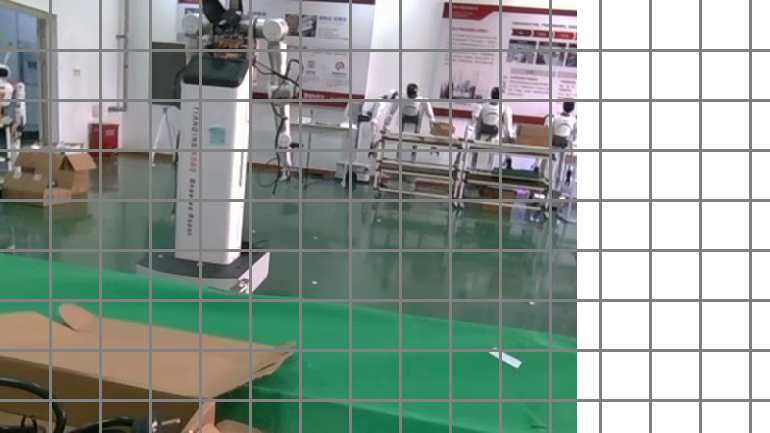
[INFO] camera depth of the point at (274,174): 21 feet
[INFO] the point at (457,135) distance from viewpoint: 20 feet
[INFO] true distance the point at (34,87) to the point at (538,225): 19 feet
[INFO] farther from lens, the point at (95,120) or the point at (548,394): the point at (95,120)
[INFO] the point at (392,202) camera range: 19 feet
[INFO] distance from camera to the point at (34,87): 21 feet
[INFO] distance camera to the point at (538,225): 17 feet
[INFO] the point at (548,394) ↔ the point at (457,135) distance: 20 feet
